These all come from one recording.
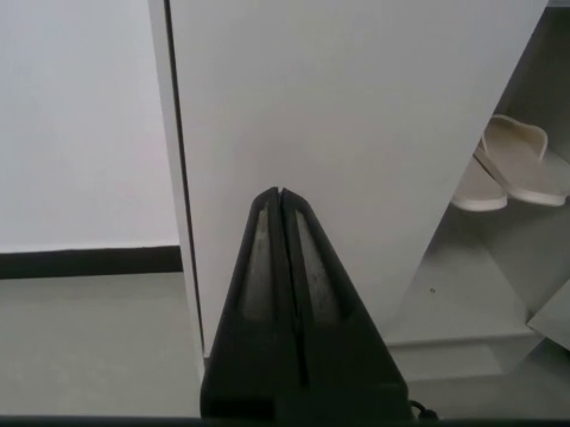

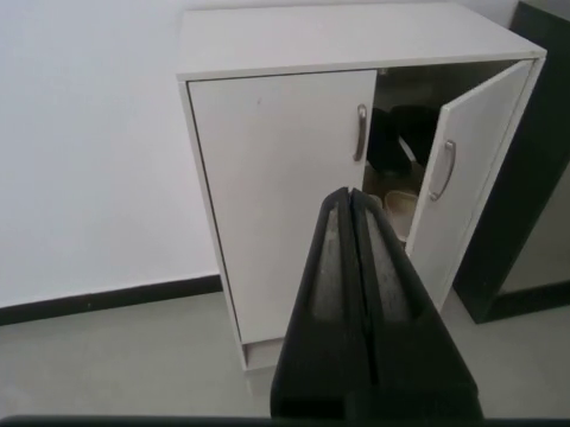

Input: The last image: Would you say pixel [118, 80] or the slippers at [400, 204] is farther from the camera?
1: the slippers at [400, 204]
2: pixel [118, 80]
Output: 1
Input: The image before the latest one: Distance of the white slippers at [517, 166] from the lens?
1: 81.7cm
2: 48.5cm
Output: 2
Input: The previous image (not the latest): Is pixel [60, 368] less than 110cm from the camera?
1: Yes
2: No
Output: 1
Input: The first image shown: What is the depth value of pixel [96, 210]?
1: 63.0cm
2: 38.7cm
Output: 1
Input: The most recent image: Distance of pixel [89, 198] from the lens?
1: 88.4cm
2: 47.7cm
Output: 1
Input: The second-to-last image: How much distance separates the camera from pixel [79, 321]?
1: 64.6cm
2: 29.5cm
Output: 1
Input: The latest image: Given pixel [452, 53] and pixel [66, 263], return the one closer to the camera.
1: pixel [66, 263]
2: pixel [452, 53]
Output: 2
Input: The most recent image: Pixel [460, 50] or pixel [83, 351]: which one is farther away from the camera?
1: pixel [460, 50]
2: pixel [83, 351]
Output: 2
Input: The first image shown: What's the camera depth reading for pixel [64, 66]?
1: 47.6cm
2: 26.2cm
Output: 1
